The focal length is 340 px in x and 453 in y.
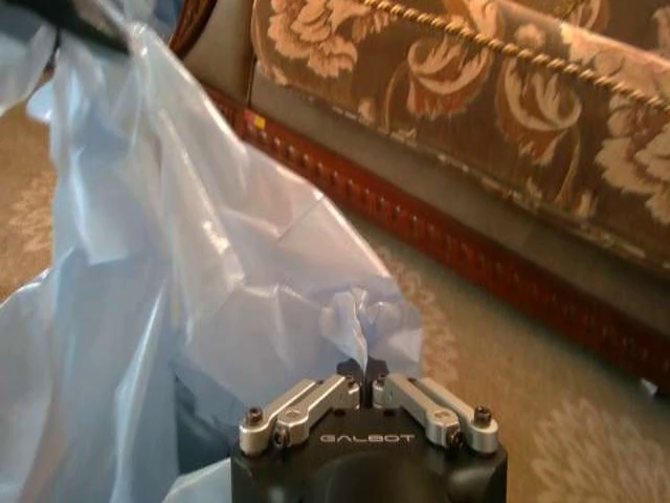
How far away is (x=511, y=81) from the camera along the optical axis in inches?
21.84

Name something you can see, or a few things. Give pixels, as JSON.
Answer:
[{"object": "film", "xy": [208, 261]}]

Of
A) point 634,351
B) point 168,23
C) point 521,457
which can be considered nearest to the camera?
point 521,457

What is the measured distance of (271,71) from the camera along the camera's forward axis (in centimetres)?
70.1

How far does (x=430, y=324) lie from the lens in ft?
2.477

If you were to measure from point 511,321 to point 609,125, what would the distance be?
0.407 m

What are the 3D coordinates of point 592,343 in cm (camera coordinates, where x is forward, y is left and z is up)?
(71.9, -53.9, -13.4)

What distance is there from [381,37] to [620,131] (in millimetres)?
397

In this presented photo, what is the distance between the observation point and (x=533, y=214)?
676 millimetres

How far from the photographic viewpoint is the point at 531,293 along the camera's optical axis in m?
0.725

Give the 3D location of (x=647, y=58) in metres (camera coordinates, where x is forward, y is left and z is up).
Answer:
(0.549, -0.500, 0.244)

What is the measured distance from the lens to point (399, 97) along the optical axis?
615mm

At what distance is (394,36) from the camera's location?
59.4cm

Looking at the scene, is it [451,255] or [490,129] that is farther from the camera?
[451,255]

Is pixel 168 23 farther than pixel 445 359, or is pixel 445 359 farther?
pixel 168 23

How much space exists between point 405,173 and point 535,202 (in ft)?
0.854

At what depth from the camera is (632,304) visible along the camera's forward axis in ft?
2.217

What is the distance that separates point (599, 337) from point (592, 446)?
0.562ft
